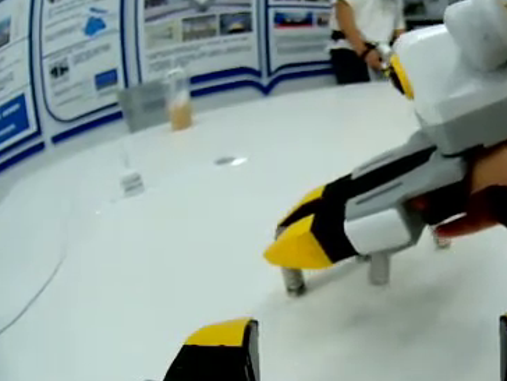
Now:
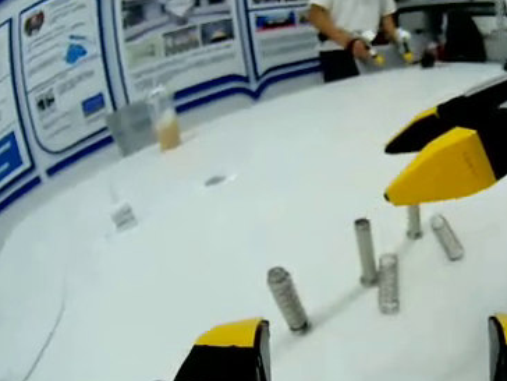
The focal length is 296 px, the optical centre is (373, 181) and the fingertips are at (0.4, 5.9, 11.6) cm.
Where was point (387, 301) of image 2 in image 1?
[378, 277]
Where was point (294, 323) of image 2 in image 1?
[291, 283]
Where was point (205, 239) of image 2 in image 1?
[210, 212]
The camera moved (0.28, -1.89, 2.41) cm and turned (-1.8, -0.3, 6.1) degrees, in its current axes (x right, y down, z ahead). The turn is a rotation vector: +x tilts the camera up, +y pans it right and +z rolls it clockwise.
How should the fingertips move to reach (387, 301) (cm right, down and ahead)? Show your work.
Same point in image 1: (378, 277)
Lens distortion: too large to triangulate
Depth ≈ 20.2 cm
Right of the camera ≈ 1.0 cm
Down from the camera ≈ 8.7 cm
Offset = (right, down, depth) − fingertips = (1.0, 8.7, 20.2) − (0.4, 5.9, 11.6) = (0.6, 2.8, 8.6) cm
Between the fingers? no
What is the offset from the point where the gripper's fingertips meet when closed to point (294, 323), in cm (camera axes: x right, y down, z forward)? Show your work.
Same point in image 1: (291, 283)
Lens distortion: too large to triangulate
Depth ≈ 18.2 cm
Right of the camera ≈ -5.4 cm
Down from the camera ≈ 9.7 cm
Offset = (right, down, depth) − fingertips = (-5.4, 9.7, 18.2) − (0.4, 5.9, 11.6) = (-5.8, 3.8, 6.6) cm
Between the fingers? no
